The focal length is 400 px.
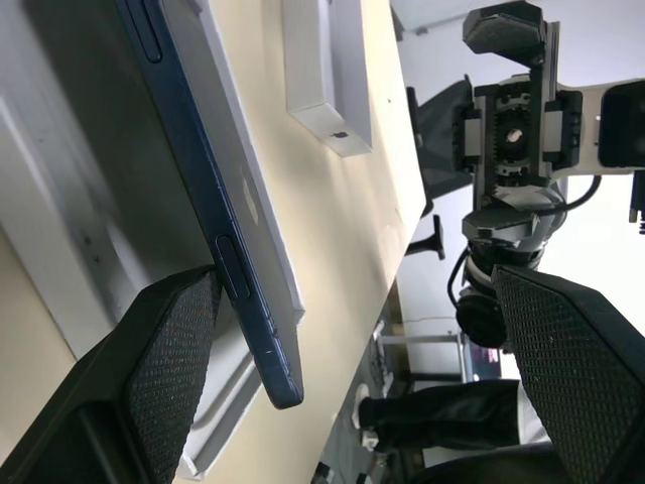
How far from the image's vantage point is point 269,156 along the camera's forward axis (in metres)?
0.272

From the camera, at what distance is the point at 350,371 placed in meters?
0.343

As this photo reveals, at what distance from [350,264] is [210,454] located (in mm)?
251

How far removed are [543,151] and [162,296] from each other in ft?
0.661

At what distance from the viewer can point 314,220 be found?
32.6cm

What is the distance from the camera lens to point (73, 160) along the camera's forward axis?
0.400 ft

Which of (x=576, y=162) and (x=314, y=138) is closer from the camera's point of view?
(x=576, y=162)

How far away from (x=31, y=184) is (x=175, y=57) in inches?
2.45

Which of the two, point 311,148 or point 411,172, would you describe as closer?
point 311,148

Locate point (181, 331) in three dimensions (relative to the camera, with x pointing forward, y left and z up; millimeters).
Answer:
(75, 27, -17)

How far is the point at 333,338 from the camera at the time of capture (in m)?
0.322

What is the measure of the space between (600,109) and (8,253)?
0.845 ft

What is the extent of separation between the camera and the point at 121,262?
12.8 centimetres

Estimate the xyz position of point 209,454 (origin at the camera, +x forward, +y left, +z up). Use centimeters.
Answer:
(15.0, 4.4, -8.2)

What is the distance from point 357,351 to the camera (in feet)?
1.198

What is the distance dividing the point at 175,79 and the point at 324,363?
0.253m

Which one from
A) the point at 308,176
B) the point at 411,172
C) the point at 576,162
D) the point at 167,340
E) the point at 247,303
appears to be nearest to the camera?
the point at 167,340

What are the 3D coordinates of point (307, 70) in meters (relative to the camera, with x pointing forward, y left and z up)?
(0.301, 0.012, 0.130)

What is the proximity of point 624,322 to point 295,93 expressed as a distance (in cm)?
27.6

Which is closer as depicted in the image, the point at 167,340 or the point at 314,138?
the point at 167,340

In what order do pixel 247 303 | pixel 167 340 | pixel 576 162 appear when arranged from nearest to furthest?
1. pixel 167 340
2. pixel 247 303
3. pixel 576 162

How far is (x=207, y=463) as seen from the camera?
14.7 cm

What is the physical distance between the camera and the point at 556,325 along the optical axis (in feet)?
0.248
